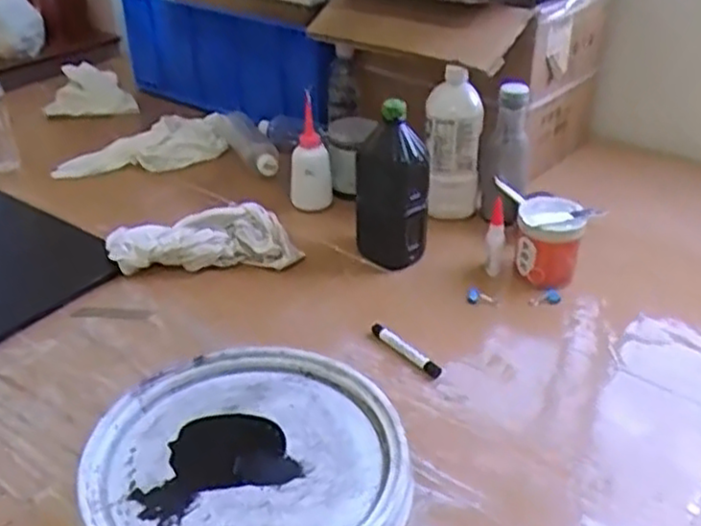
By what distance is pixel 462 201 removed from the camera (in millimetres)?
1116

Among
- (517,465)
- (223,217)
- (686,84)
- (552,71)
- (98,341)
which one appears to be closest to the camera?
(517,465)

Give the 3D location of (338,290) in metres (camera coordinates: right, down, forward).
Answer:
(-0.015, 0.037, 1.004)

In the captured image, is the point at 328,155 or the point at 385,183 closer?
the point at 385,183

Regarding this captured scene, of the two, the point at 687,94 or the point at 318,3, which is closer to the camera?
the point at 318,3

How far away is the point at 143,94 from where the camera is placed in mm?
1502

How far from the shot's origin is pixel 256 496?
2.205 feet

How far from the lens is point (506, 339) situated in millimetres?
910

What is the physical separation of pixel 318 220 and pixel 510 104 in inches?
13.08

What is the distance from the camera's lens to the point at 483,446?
762 millimetres

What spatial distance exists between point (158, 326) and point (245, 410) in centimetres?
24.3

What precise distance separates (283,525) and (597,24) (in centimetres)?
94.0

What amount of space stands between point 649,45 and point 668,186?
0.259 metres

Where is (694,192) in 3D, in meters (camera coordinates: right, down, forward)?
(0.636, -0.130, 1.380)

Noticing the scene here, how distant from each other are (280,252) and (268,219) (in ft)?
0.204

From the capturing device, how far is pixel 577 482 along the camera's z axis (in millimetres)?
714

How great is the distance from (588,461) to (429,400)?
0.174 m

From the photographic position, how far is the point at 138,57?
1.383 metres

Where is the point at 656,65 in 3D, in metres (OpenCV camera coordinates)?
(0.565, -0.364, 1.380)

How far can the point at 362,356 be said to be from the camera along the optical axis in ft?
2.948

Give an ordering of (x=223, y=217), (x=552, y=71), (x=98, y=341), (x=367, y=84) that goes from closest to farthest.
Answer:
1. (x=98, y=341)
2. (x=223, y=217)
3. (x=552, y=71)
4. (x=367, y=84)

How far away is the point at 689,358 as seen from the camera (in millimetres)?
868

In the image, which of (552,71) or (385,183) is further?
(552,71)
